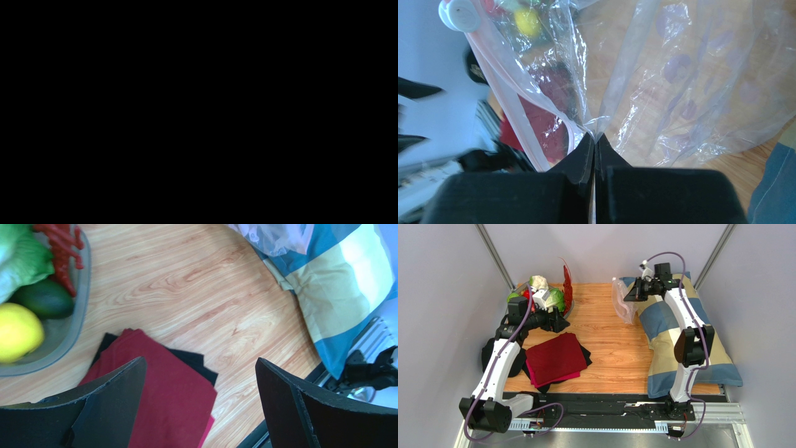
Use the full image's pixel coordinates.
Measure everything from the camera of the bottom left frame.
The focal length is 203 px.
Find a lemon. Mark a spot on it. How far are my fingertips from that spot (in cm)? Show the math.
Where the fingertips would meet: at (200, 363), depth ≈ 14.9 cm
Lemon: at (16, 333), depth ≈ 25.9 cm
Ahead = object depth - fingertip depth = 25.9 - 14.9 = 11.0 cm
Right of the fingertips ≈ -23.9 cm
Down from the fingertips ≈ -2.4 cm
Total distance = sqrt(ahead^2 + right^2 + down^2) = sqrt(11.0^2 + (-23.9)^2 + (-2.4)^2) = 26.4 cm
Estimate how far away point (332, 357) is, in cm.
51.1
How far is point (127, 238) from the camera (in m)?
0.41
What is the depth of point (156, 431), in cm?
32.5
